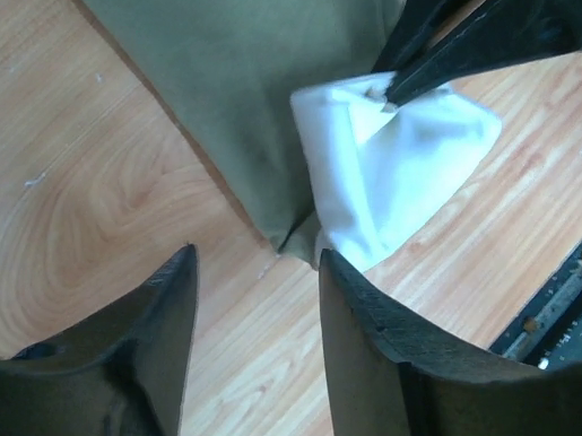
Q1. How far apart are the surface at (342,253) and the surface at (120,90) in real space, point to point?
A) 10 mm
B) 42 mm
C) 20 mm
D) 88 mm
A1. D) 88 mm

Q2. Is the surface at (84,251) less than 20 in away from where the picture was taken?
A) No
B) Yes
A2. B) Yes

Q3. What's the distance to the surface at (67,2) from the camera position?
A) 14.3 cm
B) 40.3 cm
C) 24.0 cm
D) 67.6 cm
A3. A) 14.3 cm

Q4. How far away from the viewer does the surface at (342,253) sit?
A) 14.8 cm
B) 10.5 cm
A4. A) 14.8 cm

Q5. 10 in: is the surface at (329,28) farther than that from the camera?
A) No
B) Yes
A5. A) No

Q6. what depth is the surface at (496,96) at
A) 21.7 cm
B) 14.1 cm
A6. A) 21.7 cm

